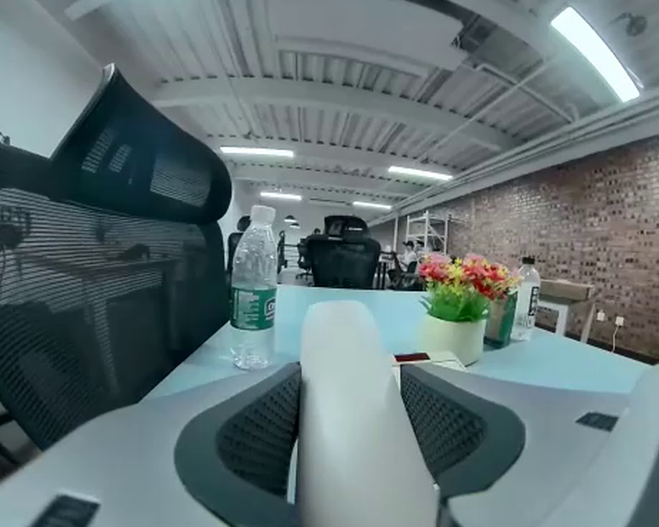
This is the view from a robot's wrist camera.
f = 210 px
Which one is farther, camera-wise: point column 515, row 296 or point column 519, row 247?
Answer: point column 519, row 247
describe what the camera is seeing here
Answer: A wide-angle view of an office with a gripper in front of a table holding bottles and a potted bunch of flowers, with mesh chairs around and a brick wall on the right.
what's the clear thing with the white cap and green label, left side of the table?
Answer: a plastic water bottle
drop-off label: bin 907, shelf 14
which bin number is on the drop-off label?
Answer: bin 907
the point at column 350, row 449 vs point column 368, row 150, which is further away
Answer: point column 368, row 150
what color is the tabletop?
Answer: The tabletop is light blue.
